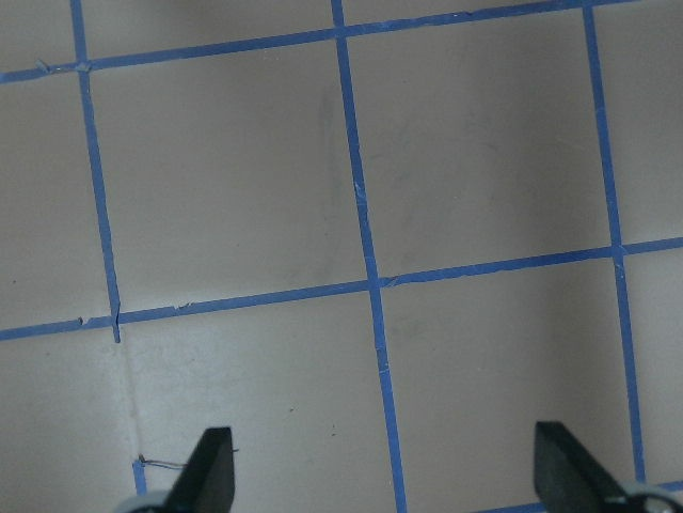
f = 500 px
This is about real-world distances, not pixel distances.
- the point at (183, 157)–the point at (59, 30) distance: 16.6 centimetres
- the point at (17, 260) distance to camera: 47.2 centimetres
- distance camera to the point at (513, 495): 48.9 centimetres
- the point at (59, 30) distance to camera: 46.4 centimetres
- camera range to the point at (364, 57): 47.1 centimetres
